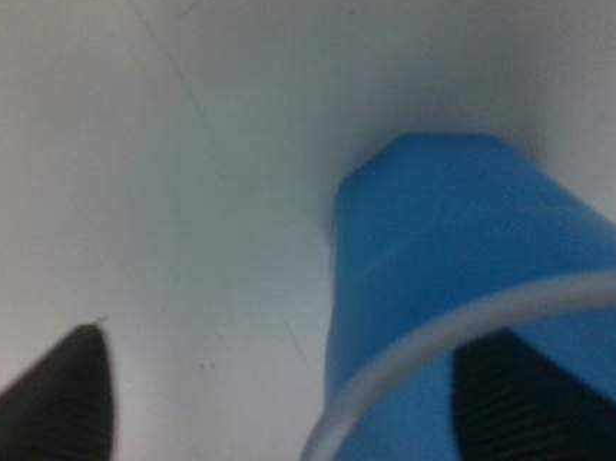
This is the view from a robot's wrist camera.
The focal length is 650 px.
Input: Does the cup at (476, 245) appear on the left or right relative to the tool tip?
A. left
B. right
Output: B.
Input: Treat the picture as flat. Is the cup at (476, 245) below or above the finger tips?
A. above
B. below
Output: A.
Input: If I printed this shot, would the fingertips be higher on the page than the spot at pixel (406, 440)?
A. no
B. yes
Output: B.
